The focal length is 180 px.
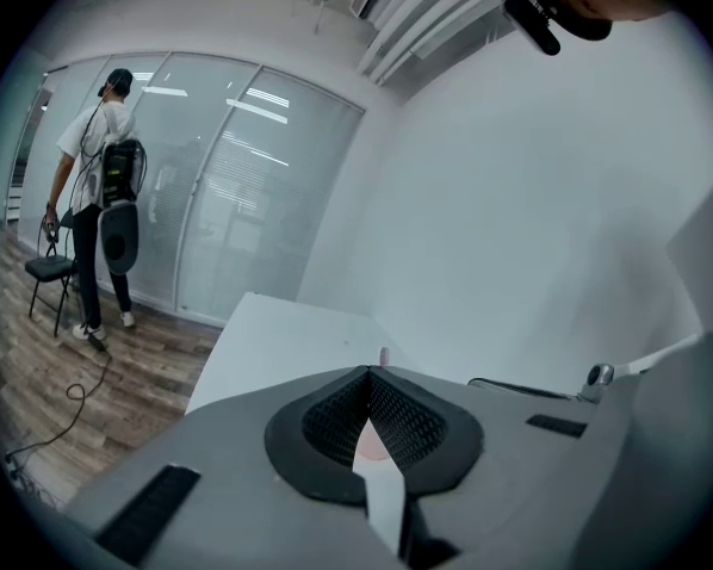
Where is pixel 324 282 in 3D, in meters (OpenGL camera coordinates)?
(-0.297, 0.027, -1.680)

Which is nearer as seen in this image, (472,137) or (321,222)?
(472,137)

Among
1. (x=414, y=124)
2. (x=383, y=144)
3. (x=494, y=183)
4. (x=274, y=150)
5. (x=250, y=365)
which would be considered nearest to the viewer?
(x=250, y=365)

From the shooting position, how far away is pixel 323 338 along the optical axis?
0.573 m

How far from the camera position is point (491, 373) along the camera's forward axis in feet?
1.219

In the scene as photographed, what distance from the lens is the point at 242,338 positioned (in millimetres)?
417

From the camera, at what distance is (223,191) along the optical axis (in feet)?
3.896

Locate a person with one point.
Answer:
[98,189]

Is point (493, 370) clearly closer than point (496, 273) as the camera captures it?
Yes

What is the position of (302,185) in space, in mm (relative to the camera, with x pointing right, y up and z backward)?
(-475, 852, -1398)

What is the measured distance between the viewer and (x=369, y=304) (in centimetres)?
102.0

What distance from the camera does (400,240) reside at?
2.947 feet

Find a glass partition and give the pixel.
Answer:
(234, 212)

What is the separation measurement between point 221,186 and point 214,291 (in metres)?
0.892

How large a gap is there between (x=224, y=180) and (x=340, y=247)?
1156 mm

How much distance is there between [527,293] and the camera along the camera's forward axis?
13.34 inches

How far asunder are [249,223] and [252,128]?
829 millimetres

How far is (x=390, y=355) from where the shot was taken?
0.609 m

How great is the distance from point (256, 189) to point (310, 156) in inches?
21.03
